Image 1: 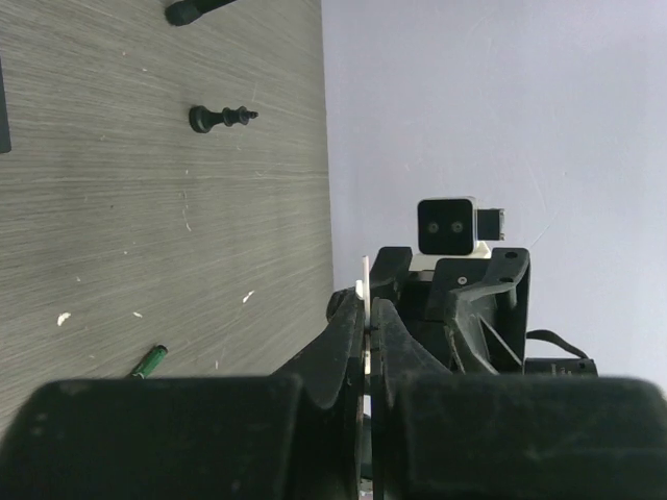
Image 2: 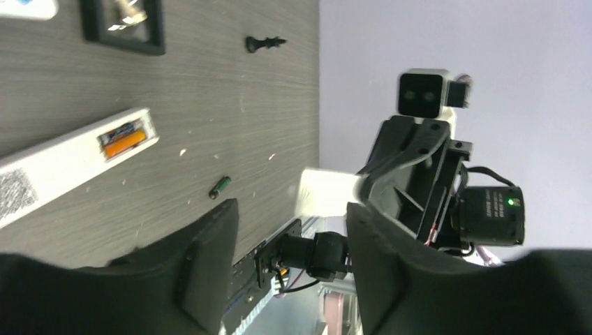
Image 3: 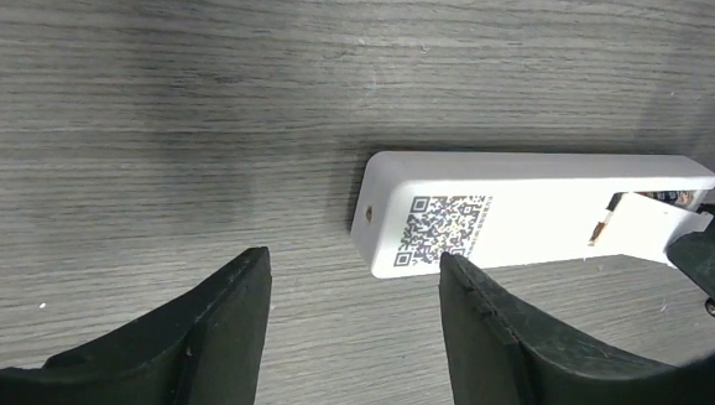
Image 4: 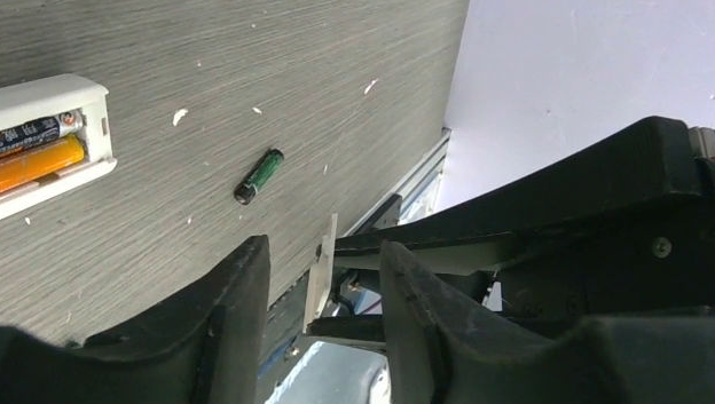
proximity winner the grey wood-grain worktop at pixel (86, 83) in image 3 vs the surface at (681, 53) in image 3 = grey wood-grain worktop at pixel (86, 83) in image 3
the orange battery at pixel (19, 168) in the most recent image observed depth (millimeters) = 152
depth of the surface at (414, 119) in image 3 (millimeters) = 163
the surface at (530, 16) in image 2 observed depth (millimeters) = 631
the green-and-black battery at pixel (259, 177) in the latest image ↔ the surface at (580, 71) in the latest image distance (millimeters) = 513
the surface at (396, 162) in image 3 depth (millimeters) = 158
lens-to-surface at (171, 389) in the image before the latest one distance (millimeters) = 73
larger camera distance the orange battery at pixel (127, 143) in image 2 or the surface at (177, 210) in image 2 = surface at (177, 210) in image 2
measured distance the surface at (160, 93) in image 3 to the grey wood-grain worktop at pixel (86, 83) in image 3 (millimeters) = 16
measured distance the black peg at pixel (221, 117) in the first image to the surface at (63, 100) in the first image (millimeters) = 142
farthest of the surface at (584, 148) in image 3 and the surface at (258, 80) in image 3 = surface at (584, 148) in image 3
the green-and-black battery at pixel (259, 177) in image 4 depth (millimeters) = 309
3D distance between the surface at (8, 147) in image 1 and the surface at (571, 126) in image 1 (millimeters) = 691
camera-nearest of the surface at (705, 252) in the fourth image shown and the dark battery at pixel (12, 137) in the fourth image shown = surface at (705, 252) in the fourth image shown
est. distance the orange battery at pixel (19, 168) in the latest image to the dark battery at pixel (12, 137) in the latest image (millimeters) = 11
